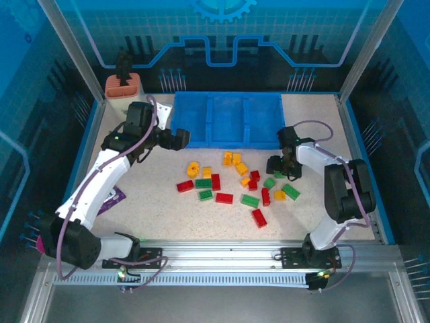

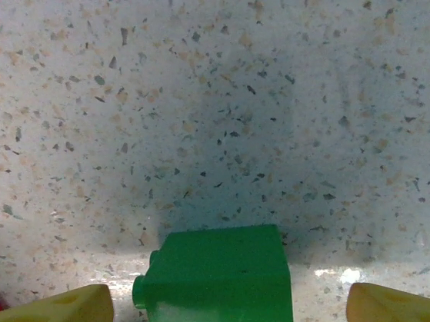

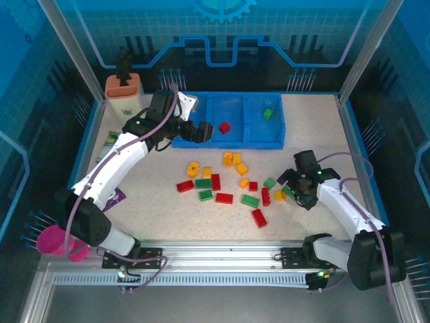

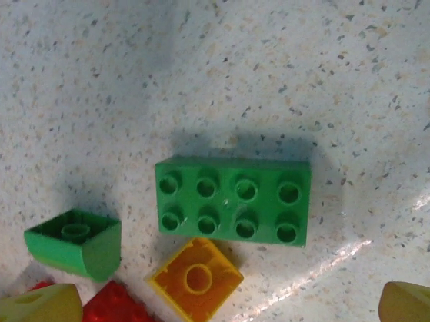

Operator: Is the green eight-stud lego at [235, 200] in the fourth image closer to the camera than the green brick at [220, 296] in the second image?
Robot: no
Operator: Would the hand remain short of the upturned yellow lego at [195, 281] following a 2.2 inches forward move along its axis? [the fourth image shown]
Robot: no
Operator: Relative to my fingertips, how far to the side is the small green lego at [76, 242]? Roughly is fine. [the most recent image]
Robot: 3 inches to the left
